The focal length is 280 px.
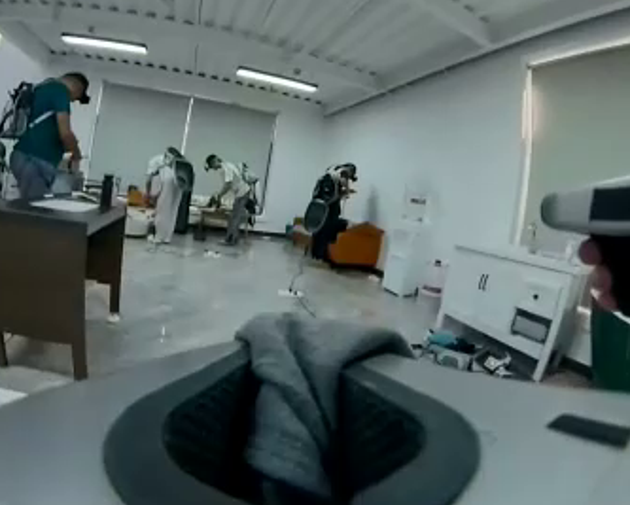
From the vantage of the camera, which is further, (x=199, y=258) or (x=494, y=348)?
(x=199, y=258)

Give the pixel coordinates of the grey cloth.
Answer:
[315,365]

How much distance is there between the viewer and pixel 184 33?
2.644 m

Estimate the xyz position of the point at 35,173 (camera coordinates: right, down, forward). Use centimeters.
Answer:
(-177.1, -43.0, 127.2)

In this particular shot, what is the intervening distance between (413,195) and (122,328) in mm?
3177

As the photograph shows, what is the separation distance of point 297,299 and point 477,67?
313.4 centimetres

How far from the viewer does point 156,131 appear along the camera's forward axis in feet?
13.565

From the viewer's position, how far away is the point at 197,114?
14.321 feet

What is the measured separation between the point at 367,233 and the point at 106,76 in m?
5.059

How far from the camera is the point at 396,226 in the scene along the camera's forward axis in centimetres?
346.2

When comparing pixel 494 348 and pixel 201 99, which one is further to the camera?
pixel 201 99

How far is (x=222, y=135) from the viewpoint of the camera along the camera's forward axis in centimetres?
464.2

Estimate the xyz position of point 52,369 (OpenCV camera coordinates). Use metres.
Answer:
(-1.208, 0.623, 1.022)

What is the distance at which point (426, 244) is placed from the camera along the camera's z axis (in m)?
3.270

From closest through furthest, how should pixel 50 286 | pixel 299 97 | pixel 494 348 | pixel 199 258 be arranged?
pixel 50 286, pixel 494 348, pixel 199 258, pixel 299 97

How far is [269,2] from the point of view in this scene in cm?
221.0

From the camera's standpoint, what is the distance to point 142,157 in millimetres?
4200

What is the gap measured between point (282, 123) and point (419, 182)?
9.467 feet
